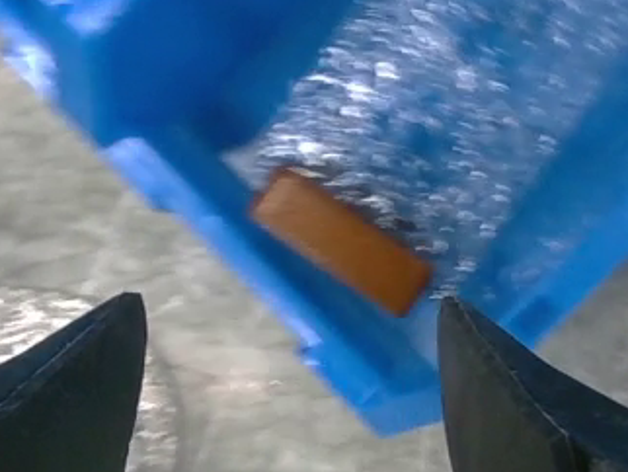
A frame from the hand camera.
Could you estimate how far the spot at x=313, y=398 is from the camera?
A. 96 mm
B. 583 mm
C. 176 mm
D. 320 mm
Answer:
D
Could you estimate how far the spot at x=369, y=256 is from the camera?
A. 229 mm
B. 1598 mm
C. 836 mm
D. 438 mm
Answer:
A
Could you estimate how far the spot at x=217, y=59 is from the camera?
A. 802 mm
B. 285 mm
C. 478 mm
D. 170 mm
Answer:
B
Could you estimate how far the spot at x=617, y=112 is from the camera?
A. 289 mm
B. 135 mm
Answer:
A
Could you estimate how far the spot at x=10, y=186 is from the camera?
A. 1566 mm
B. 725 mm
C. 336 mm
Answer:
C
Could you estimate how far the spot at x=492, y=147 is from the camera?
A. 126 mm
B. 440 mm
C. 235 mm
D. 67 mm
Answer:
C
